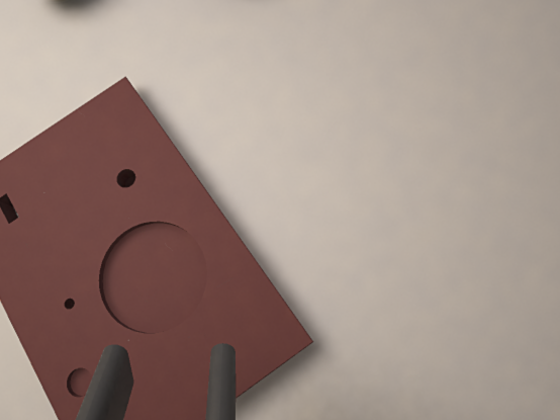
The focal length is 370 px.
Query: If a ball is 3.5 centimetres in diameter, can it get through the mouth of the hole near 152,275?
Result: yes
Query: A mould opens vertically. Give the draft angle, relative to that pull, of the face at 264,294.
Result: 90°
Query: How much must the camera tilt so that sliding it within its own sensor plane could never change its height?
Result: 15°
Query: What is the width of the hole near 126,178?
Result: 1.0 centimetres
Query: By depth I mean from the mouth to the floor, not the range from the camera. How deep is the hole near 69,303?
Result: 0.5 centimetres
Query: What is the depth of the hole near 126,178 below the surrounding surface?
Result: 1.1 centimetres
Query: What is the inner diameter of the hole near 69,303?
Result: 0.5 centimetres
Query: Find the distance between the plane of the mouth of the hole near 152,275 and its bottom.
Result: 0.4 centimetres
